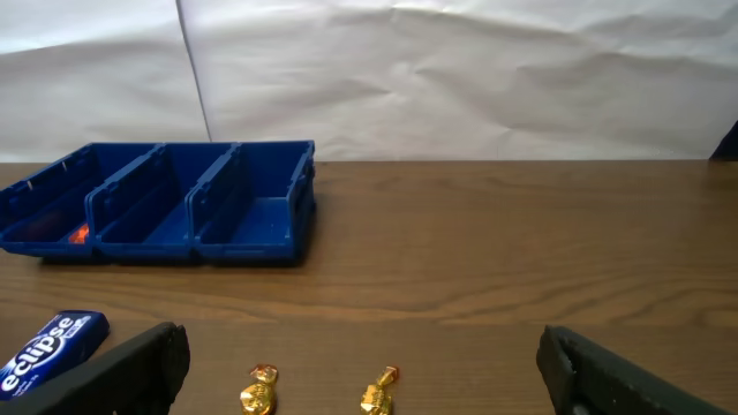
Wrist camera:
- Find the depth of the gold candies @ x=260, y=393. In m, please.
- about 0.262 metres
- From the gold candies @ x=260, y=393, how far is point x=675, y=310, in m?
- about 0.351 metres
- Please report the distance between the lens and point x=200, y=364. In m, please.
- about 0.288 metres
- For this image, is the camera closer to point x=57, y=44 or not, when compared with point x=736, y=253? (Y/N)
- N
